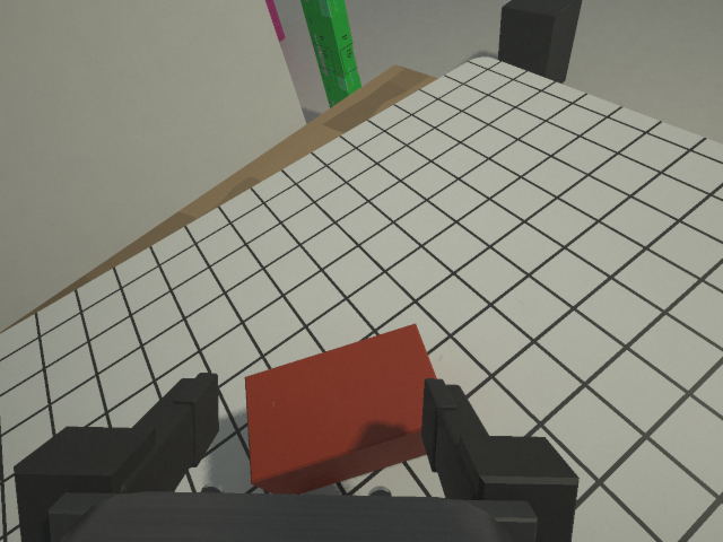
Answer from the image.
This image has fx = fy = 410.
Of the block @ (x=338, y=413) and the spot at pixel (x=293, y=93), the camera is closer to the block @ (x=338, y=413).
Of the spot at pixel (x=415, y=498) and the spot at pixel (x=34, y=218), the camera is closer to the spot at pixel (x=415, y=498).
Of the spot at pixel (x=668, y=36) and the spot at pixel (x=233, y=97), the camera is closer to the spot at pixel (x=233, y=97).
